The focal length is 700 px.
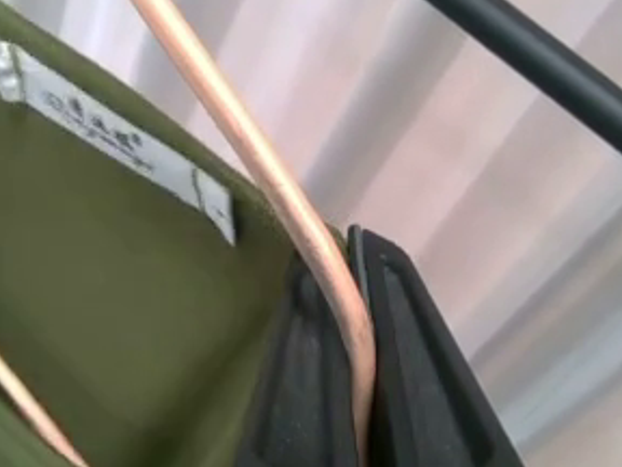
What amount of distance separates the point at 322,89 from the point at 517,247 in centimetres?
44.5

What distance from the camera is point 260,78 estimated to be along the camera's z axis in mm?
1360

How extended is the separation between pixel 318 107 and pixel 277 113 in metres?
0.094

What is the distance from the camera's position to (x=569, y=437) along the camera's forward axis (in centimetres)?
124.0

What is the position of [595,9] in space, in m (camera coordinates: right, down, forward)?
(0.394, -0.310, 1.003)

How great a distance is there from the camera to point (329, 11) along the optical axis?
4.034 ft

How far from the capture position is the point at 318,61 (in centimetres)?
127.8

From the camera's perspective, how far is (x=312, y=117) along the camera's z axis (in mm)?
1325

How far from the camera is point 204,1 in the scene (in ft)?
4.361

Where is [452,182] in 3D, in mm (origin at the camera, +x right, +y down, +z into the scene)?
(241, -86, 1223)

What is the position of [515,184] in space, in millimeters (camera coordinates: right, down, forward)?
(332, -78, 1163)

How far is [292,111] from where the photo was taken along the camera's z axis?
1342 mm

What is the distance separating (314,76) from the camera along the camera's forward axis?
1.292m

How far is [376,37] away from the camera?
120.0 cm
